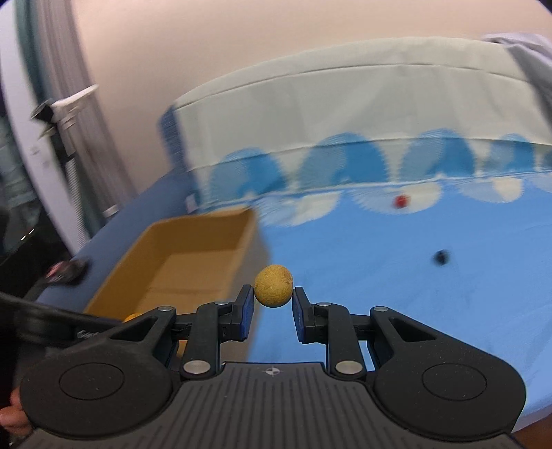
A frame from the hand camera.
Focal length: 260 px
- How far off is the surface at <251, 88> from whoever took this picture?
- Roughly 67.4 centimetres.
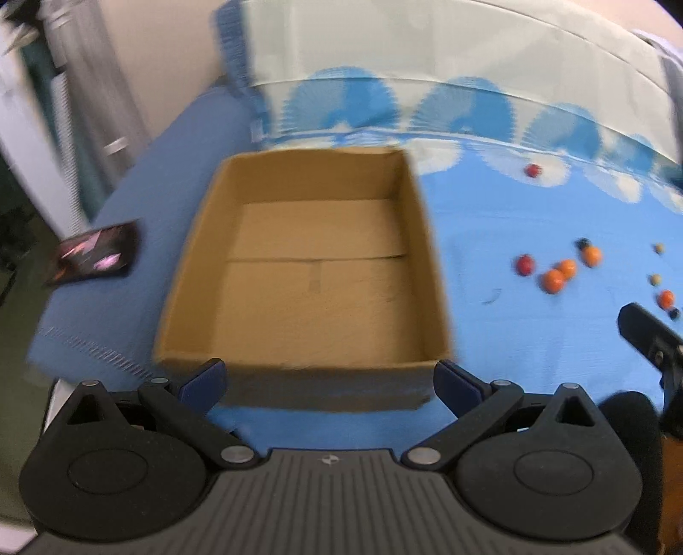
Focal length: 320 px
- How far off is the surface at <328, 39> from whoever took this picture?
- Roughly 52.4 centimetres.
